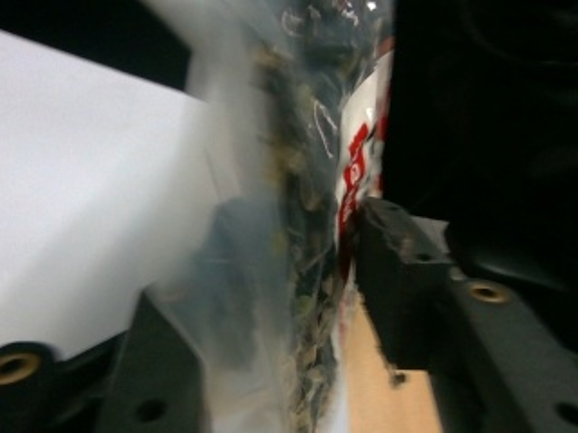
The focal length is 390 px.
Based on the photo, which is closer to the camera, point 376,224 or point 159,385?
point 159,385

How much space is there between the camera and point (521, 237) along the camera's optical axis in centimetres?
38.9

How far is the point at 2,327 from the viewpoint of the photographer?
0.586 ft

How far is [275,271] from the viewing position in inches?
3.32

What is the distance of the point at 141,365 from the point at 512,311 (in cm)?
6.0

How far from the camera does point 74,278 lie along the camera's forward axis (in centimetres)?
21.3

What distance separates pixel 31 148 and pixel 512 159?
39.5cm

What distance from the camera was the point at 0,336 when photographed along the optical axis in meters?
0.176

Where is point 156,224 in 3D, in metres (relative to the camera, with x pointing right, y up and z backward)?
(-0.093, -0.006, -0.269)

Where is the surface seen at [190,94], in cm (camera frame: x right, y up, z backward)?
(-11.6, 14.3, -45.5)

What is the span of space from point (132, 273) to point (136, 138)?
16.1cm

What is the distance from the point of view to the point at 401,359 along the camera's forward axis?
8.3 cm

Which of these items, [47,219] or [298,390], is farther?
[47,219]

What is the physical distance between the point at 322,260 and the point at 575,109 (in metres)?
0.325

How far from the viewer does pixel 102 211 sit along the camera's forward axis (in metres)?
0.260

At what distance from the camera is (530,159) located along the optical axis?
1.132ft

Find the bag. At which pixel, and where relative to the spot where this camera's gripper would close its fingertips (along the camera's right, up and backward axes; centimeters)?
(293, 224), offset (-0.3, 0.6, 3.0)

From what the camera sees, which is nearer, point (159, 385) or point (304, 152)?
point (159, 385)
